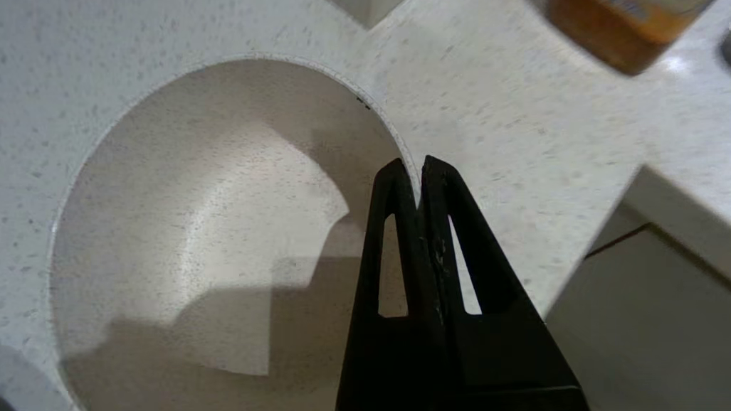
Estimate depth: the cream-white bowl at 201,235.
179 mm
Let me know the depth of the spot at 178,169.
174 mm
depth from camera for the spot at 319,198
176 mm
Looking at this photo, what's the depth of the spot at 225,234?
179 mm
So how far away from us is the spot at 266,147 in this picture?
177 mm
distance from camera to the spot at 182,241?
179 mm
